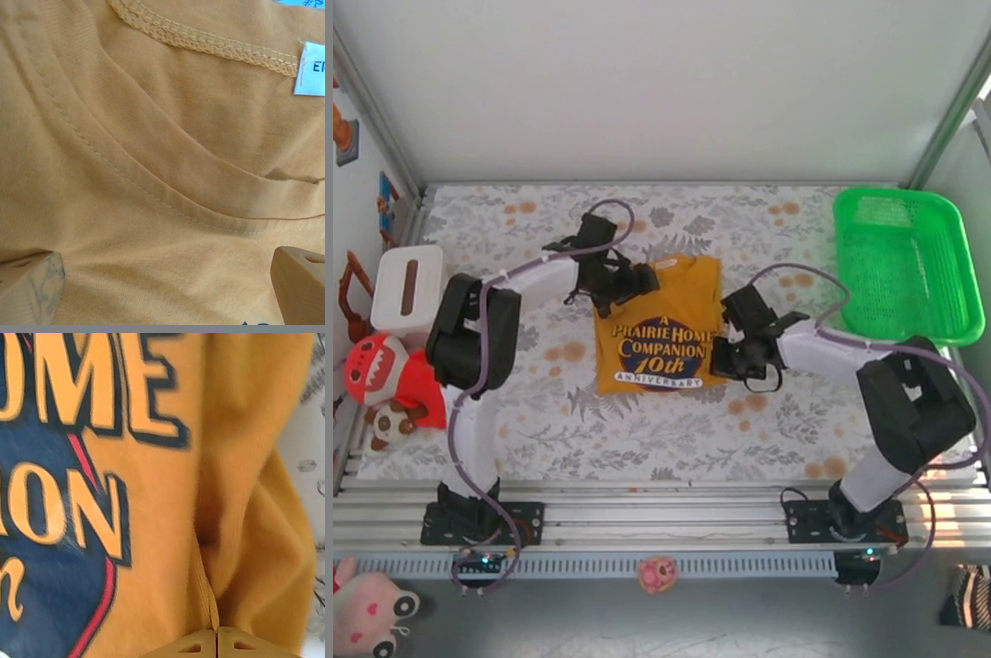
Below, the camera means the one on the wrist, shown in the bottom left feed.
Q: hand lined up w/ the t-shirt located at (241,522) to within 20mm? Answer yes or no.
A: no
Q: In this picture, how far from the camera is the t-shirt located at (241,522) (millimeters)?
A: 87mm
